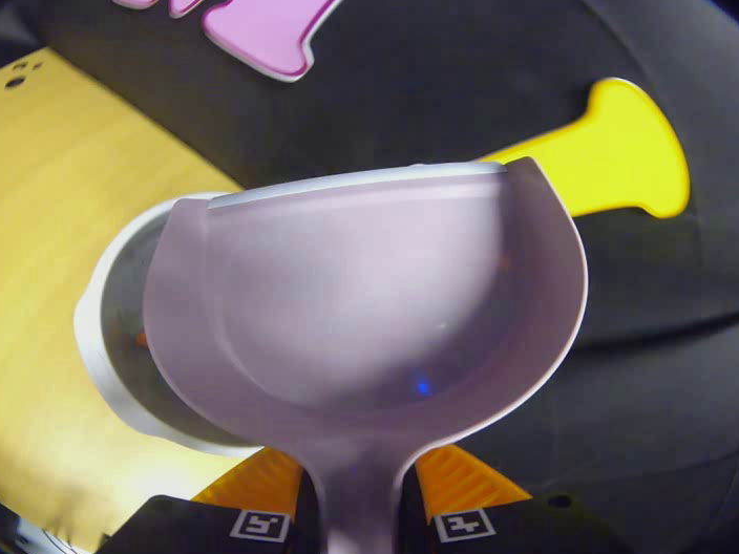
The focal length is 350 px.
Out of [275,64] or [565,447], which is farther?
[565,447]

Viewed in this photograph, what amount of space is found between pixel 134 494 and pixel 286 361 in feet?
1.309

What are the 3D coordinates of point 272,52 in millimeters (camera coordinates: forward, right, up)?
(264, -97, 264)

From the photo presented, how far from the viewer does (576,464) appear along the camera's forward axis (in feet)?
1.474

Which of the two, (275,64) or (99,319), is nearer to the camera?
(99,319)

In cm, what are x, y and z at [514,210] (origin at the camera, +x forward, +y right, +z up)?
(17.0, 8.0, 4.2)

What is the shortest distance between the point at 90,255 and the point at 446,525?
500 mm

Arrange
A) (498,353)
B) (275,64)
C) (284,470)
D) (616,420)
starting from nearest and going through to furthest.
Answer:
1. (284,470)
2. (498,353)
3. (275,64)
4. (616,420)

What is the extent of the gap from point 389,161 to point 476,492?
327 millimetres

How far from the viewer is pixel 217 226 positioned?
17.9cm

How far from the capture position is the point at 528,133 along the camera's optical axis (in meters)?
0.232

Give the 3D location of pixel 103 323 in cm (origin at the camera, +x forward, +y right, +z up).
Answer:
(16.0, -16.6, -3.2)

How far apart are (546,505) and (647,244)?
0.312m

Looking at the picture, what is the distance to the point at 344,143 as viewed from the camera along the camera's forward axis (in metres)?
0.339

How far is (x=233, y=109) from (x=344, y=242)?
337mm

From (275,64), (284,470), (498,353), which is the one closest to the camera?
(284,470)

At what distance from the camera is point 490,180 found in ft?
0.564

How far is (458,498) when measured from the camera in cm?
7.9

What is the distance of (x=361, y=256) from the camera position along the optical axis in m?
0.173

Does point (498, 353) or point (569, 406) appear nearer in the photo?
point (498, 353)

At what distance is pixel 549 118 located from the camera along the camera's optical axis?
8.28 inches

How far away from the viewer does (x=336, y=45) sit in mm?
237

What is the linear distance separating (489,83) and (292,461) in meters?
0.298
